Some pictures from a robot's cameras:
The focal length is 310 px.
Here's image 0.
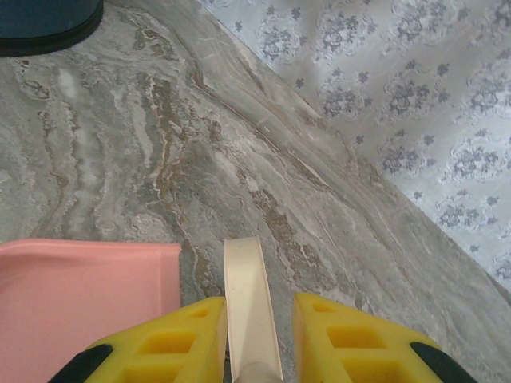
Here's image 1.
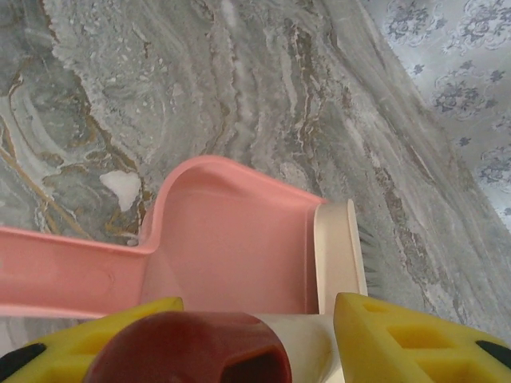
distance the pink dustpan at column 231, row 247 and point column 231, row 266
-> 10 millimeters
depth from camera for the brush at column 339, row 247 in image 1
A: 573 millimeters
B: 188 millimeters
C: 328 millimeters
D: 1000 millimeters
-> B: 188 millimeters
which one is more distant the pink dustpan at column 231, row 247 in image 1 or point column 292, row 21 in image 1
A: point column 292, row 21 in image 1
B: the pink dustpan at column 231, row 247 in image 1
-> A: point column 292, row 21 in image 1
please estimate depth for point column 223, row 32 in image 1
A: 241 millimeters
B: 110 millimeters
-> A: 241 millimeters
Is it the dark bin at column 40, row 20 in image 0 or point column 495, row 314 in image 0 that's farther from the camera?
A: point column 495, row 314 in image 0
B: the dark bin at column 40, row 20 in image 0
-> A: point column 495, row 314 in image 0
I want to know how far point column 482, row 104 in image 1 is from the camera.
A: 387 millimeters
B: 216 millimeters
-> A: 387 millimeters
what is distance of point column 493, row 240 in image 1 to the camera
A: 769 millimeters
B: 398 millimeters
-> B: 398 millimeters
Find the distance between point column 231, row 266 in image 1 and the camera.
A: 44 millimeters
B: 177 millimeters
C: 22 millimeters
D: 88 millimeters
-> B: 177 millimeters
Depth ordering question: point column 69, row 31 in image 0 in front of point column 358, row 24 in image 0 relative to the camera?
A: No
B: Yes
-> B: Yes
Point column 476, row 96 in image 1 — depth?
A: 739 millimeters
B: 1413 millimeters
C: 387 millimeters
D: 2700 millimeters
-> C: 387 millimeters
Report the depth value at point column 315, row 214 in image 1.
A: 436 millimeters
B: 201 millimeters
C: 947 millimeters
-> B: 201 millimeters
